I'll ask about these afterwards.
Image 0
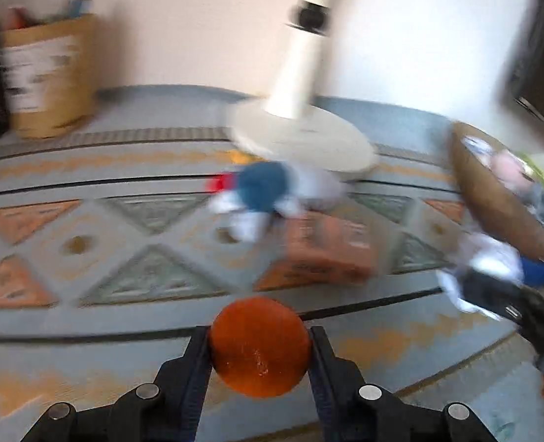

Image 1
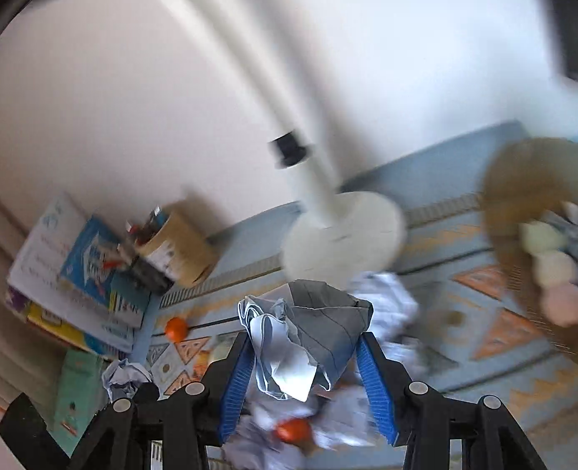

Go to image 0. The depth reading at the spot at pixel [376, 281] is 0.195 metres.
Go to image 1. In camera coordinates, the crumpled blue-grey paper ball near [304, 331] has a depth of 0.097 metres.
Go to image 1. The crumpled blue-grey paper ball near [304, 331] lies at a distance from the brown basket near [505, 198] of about 0.304 metres.
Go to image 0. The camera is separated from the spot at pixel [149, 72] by 0.311 metres.
